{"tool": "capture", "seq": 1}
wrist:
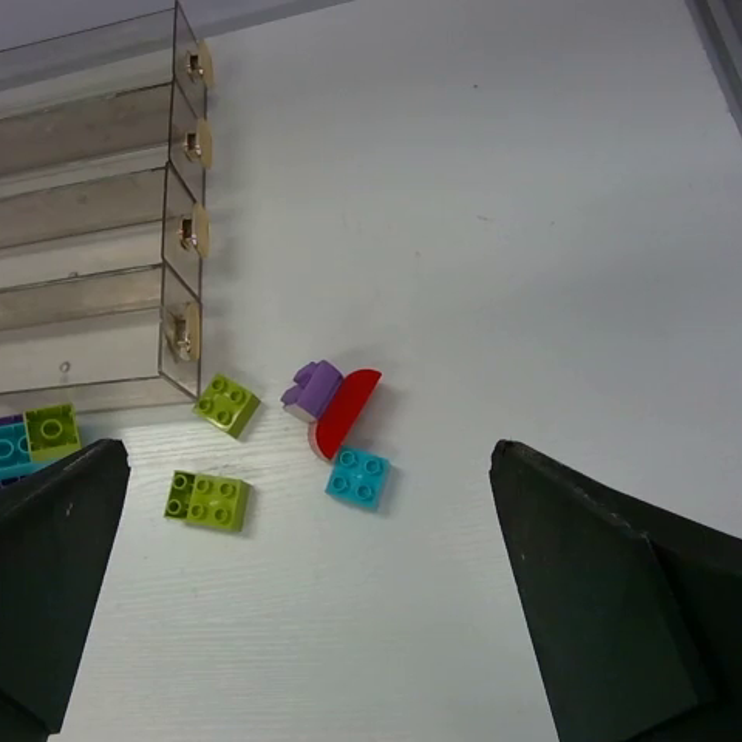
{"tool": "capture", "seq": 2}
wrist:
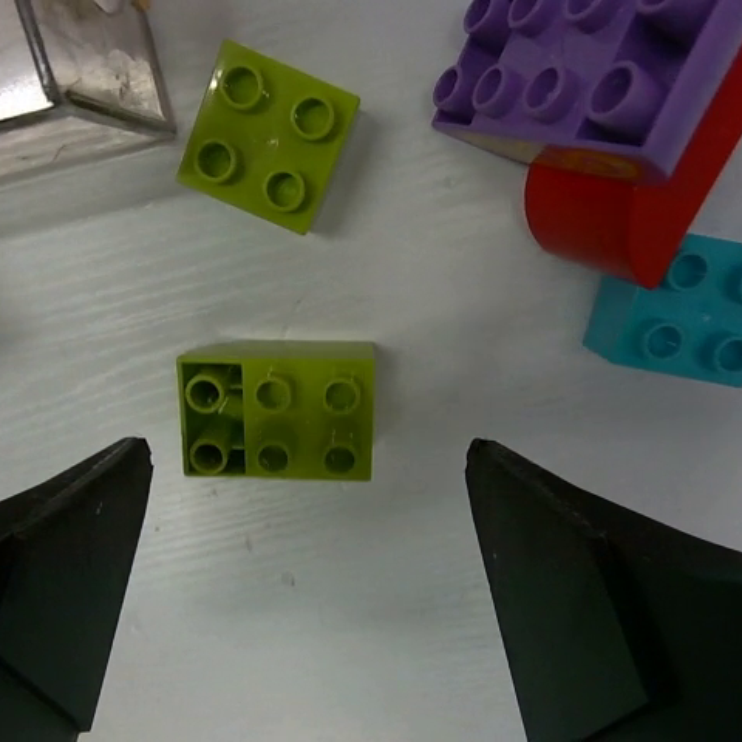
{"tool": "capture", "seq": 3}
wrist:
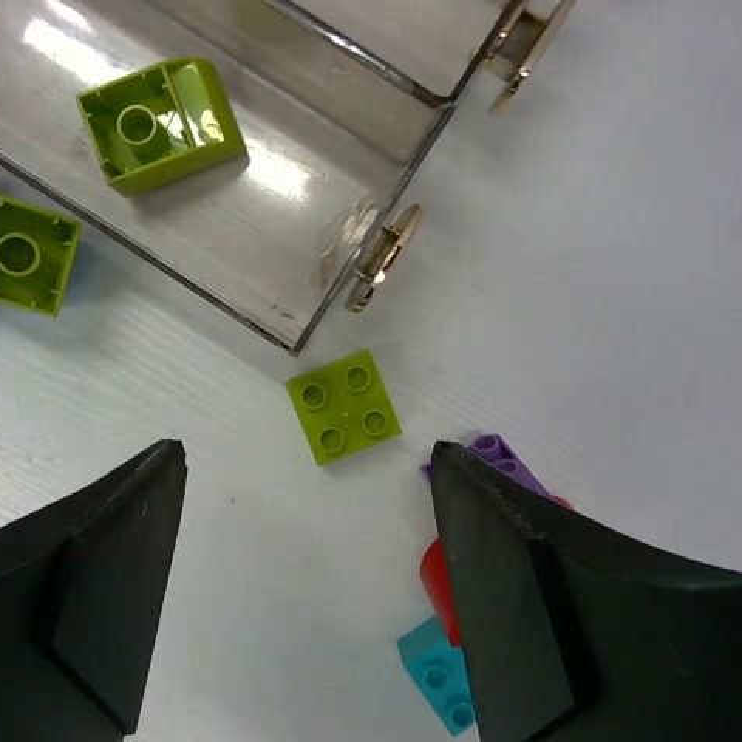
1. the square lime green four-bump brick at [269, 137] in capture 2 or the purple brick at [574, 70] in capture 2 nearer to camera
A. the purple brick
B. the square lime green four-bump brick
A
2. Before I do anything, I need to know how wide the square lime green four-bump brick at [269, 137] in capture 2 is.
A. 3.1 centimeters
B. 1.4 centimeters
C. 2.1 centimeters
A
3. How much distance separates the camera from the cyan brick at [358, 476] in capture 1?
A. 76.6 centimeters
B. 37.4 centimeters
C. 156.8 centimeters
B
